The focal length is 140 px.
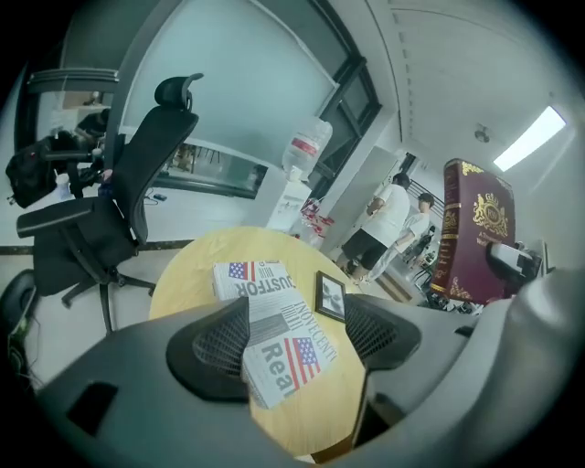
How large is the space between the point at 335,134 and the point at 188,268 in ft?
7.112

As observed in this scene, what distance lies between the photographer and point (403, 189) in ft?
4.117

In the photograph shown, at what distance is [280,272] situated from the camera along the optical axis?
0.301m

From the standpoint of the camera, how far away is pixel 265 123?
3.418 feet

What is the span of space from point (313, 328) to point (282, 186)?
859 millimetres

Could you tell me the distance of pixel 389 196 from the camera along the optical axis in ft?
4.122

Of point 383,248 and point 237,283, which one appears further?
point 383,248

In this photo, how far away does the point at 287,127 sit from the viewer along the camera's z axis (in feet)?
3.881

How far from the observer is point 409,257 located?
13.005ft

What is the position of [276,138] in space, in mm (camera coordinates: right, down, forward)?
(-161, -934, 1209)

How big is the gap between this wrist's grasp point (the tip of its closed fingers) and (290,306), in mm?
161

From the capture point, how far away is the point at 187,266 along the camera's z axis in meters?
0.232

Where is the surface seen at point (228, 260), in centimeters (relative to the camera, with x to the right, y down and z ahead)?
(-14.9, 6.5, 30.3)

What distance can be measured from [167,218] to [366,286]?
262.6 cm

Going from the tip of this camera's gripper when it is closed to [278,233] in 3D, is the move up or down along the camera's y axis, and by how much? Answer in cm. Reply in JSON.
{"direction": "up", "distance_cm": 5.1}

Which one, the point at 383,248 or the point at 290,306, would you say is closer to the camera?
the point at 290,306

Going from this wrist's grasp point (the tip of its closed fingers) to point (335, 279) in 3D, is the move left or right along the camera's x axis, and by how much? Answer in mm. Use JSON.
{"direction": "right", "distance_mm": 137}

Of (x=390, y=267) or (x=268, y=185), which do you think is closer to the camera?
(x=268, y=185)

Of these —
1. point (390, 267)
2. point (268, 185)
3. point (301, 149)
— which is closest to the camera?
point (301, 149)

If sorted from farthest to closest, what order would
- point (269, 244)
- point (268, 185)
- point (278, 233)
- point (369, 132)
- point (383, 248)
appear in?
point (369, 132), point (383, 248), point (268, 185), point (278, 233), point (269, 244)

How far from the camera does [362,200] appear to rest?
184.9 cm

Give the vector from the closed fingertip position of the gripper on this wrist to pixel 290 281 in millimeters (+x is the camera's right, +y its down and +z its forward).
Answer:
(-14, 56, 193)

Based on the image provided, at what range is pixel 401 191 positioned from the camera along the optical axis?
4.064ft

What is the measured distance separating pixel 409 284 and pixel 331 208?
2482 millimetres

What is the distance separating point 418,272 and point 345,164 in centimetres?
452.3

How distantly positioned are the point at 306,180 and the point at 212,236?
0.856 metres

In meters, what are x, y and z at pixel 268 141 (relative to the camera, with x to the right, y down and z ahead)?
(-0.237, -0.887, 1.185)
